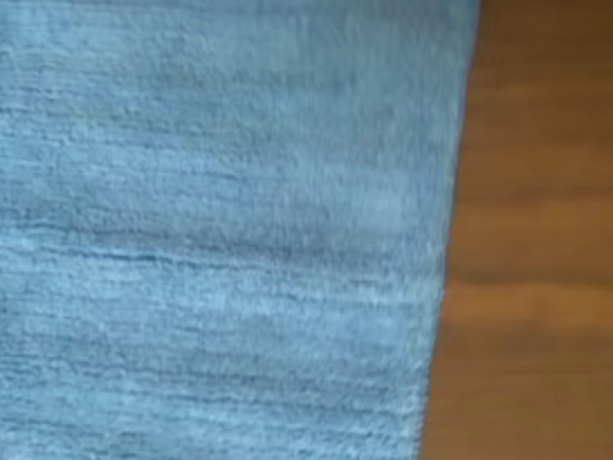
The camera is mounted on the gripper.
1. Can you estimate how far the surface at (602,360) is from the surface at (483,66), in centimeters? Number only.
9.9
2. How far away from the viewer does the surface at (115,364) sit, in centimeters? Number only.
23.6
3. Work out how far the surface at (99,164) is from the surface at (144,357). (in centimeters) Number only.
6.5
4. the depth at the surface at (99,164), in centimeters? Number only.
23.4
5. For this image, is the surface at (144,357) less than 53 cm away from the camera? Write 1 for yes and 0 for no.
1
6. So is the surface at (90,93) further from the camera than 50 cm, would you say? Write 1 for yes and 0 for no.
0
